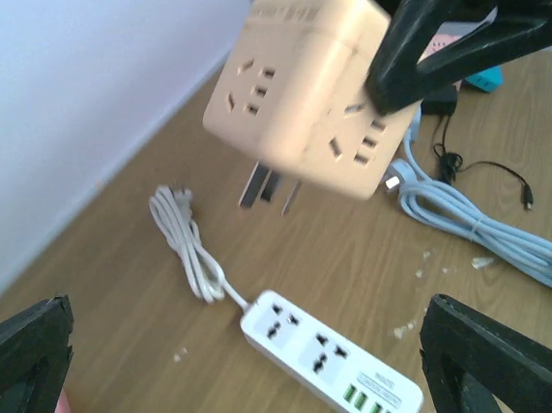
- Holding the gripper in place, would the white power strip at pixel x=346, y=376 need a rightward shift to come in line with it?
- No.
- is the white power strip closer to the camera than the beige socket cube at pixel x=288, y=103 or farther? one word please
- Farther.
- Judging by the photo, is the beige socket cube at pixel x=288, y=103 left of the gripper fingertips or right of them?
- Right.
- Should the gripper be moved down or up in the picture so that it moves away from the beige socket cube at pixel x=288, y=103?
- Down.
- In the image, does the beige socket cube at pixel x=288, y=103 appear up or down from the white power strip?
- Up.
